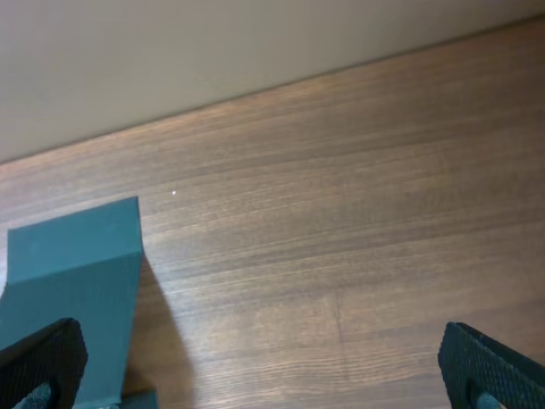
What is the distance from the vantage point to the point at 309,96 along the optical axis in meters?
0.503

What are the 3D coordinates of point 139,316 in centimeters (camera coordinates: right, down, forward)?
(-16.5, 13.8, 44.9)

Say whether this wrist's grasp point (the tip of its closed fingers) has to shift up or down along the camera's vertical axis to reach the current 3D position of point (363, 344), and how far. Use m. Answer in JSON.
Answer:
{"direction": "down", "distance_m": 0.119}

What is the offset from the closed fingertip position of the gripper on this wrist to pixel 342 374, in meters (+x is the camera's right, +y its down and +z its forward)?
(0.078, 0.149, 0.304)

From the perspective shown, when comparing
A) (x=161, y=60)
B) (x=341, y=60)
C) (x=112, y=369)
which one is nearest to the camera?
(x=112, y=369)

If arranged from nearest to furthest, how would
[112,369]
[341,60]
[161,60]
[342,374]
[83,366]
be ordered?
[83,366] → [112,369] → [342,374] → [161,60] → [341,60]

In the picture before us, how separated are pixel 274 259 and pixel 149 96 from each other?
268mm

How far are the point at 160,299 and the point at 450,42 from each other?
505mm

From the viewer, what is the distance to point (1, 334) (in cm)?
43.0

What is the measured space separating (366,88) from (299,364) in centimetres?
35.6

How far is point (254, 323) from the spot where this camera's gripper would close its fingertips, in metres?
0.349

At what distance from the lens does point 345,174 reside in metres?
0.464

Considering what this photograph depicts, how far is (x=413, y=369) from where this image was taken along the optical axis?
39.1 cm

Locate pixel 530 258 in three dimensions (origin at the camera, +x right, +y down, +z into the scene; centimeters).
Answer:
(28.2, 5.9, 40.5)

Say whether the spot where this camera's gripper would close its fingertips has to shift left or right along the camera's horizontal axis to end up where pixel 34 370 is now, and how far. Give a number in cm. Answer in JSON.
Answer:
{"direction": "left", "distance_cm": 4.6}

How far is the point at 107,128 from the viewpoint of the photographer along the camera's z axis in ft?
1.732

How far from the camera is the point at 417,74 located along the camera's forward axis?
48.9 cm

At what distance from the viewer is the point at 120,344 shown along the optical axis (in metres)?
0.384

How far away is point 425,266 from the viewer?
0.419 metres

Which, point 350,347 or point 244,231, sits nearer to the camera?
point 350,347

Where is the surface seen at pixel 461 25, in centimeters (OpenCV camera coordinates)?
(24.3, -23.0, 47.5)

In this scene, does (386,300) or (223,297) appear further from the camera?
(223,297)

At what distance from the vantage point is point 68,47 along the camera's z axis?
37.8 cm

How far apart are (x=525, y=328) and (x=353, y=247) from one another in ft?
0.630

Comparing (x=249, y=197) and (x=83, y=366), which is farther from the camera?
(x=249, y=197)

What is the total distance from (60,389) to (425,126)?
47.4 cm

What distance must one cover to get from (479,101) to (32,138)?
1.979ft
